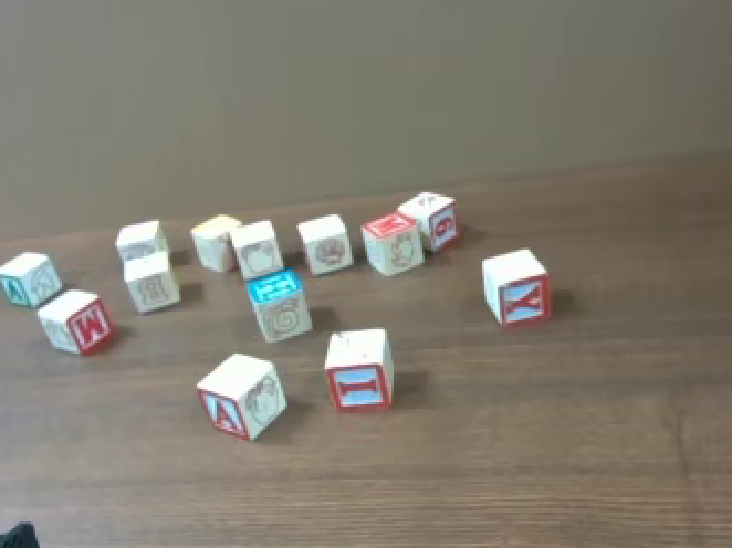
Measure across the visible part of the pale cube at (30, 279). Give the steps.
Physical size ≈ 4.4 cm
Edges: (3, 293), (54, 267)
Size in pixels = √((54 - 3)² + (293 - 267)²) = 57 px
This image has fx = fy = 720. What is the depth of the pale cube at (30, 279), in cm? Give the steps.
Distance = focal length × physical size / size in pixels = 720 × 4.4 / 57 = 55.6 cm
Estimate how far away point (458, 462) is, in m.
0.330
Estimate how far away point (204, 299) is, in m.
0.503
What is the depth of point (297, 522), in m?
0.316
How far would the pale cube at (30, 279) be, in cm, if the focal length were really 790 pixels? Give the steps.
Distance = focal length × physical size / size in pixels = 790 × 4.4 / 57 = 61.0 cm
